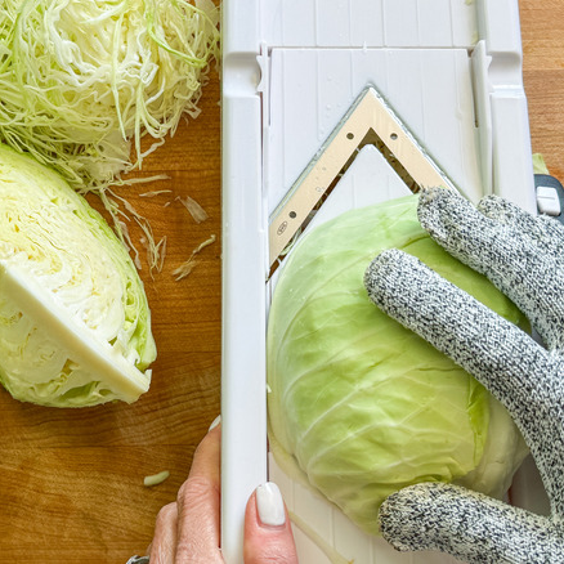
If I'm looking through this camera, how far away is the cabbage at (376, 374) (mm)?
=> It's roughly 445 mm from the lens.
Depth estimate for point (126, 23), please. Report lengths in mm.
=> Its depth is about 570 mm.
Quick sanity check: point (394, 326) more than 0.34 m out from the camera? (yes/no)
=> yes
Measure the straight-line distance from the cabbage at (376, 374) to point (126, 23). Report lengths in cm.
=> Roughly 24.8 cm.
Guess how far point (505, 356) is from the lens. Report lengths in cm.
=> I'd say 42.2 cm.
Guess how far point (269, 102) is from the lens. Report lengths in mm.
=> Close to 511 mm.
